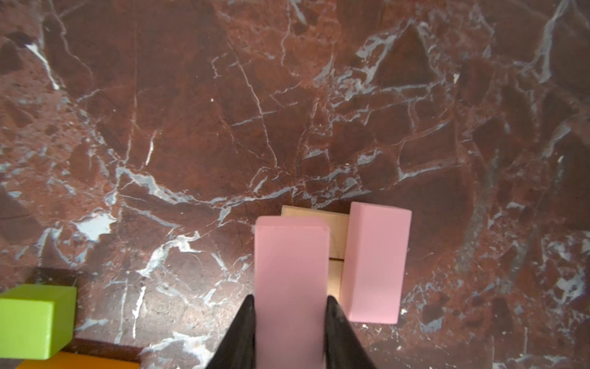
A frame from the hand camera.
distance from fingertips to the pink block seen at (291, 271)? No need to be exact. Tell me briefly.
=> Roughly 22 millimetres.
